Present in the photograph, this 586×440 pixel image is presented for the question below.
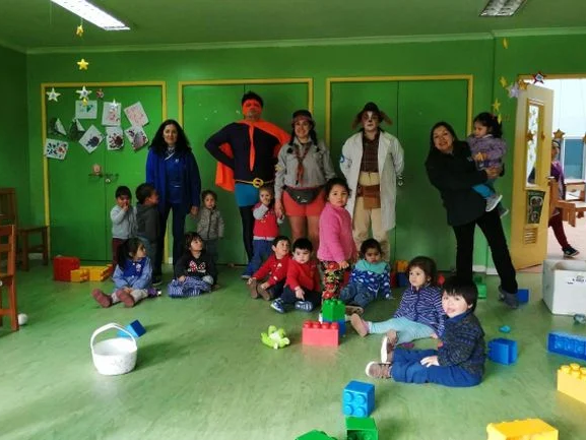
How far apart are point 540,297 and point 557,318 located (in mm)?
682

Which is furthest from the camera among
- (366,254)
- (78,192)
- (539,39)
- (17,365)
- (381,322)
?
(78,192)

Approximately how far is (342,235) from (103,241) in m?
3.47

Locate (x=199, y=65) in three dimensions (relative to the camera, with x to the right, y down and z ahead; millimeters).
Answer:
(-1030, -1702, 6379)

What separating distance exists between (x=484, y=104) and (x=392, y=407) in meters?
4.09

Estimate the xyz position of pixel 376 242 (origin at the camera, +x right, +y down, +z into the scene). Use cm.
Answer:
(70, 19, 486)

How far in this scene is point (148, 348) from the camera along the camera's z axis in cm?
361

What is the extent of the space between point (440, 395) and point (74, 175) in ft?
17.2

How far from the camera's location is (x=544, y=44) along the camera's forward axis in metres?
5.73

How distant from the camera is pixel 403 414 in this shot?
105 inches

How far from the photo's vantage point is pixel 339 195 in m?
4.49

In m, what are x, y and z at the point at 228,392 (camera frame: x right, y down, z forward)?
(-0.33, 0.87, 2.92)

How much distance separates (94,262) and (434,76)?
170 inches

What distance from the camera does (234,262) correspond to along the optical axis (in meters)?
6.54

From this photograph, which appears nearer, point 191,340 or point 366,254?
point 191,340

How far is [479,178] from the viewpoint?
4.39 m

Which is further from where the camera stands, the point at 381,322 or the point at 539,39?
the point at 539,39

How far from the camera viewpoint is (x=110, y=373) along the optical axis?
3.13m

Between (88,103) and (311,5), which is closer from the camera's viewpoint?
(311,5)

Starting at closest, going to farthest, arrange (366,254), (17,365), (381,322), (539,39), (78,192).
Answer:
1. (17,365)
2. (381,322)
3. (366,254)
4. (539,39)
5. (78,192)

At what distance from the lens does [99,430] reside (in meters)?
2.52

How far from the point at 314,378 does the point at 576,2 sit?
3.88 m

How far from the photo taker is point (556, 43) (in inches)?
225
